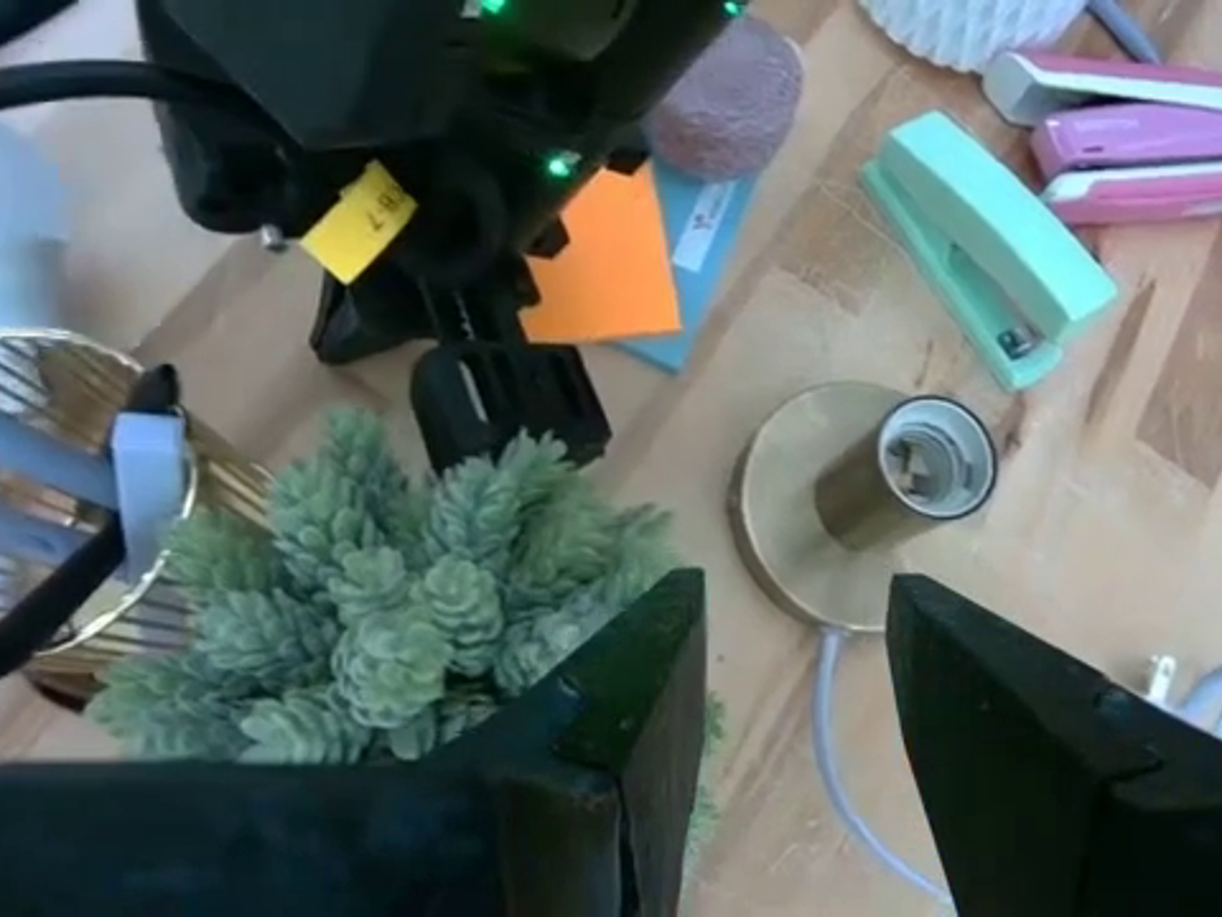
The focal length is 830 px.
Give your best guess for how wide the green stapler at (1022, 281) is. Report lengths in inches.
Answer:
2.1 inches
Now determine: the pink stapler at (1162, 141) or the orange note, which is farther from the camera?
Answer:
the pink stapler
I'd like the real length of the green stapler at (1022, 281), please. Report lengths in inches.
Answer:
4.4 inches
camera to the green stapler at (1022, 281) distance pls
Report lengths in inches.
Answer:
12.5 inches
